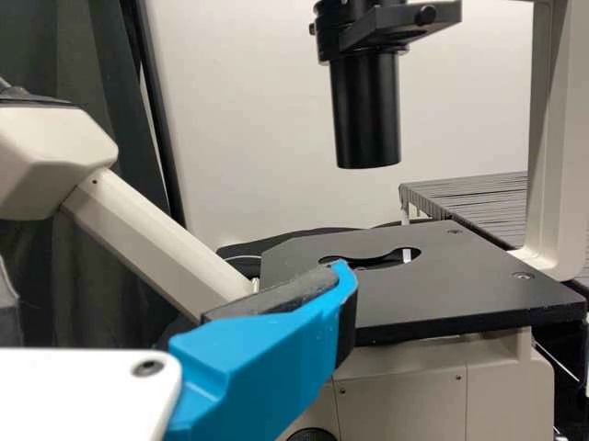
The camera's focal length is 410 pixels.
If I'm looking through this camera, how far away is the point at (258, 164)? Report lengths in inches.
Roughly 45.7 in.

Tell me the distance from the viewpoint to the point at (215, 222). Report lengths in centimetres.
Roughly 120.8 cm.

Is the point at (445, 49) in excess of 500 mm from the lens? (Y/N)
Y.

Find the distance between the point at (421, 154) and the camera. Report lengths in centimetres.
Roughly 113.6 cm.

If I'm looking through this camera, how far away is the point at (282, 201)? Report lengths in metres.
Roughly 1.186 m.

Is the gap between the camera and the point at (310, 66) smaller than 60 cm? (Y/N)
N.

